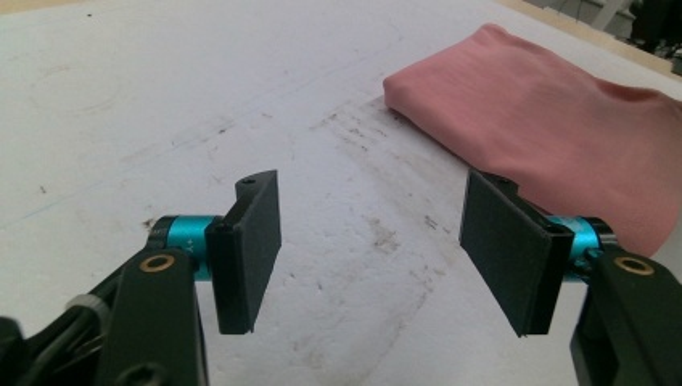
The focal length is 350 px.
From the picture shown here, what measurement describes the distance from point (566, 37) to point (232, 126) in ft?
1.413

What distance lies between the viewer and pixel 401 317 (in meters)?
0.160

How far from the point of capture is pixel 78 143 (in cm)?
19.7

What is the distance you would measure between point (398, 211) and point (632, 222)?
0.440 ft

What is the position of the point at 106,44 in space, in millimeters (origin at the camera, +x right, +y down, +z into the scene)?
(-180, -114, 265)

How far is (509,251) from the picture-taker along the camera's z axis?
86 millimetres

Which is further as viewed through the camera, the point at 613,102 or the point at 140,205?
the point at 613,102

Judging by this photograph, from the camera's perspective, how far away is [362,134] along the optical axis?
0.243 m

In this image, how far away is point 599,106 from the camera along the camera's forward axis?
0.853ft

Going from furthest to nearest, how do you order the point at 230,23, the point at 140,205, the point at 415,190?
1. the point at 230,23
2. the point at 415,190
3. the point at 140,205

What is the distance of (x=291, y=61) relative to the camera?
292 millimetres

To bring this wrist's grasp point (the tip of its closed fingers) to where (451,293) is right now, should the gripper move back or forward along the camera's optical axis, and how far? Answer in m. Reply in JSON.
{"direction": "forward", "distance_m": 0.058}

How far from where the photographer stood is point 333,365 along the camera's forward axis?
0.141m

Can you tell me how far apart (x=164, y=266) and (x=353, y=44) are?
0.311m

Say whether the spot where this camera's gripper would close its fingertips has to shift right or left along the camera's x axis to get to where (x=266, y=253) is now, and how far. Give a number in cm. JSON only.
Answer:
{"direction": "left", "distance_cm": 3.0}

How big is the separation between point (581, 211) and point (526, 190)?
0.031m

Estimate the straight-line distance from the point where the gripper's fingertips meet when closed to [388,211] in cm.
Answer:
8.8

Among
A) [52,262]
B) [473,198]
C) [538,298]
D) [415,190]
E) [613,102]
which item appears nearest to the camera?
[538,298]

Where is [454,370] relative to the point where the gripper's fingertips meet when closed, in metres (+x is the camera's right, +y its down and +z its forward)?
(0.038, 0.068, 0.034)

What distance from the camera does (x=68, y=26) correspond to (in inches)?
10.77

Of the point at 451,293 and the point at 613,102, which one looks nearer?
the point at 451,293

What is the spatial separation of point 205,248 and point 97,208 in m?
0.130

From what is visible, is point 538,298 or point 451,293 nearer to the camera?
point 538,298

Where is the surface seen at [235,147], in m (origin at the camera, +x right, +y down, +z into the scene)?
(-0.065, -0.028, 0.214)

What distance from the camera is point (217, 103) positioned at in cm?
24.0

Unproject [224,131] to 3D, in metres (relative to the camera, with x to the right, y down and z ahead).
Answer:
(-0.074, -0.040, 0.222)

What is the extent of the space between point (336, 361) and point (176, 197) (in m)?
0.116
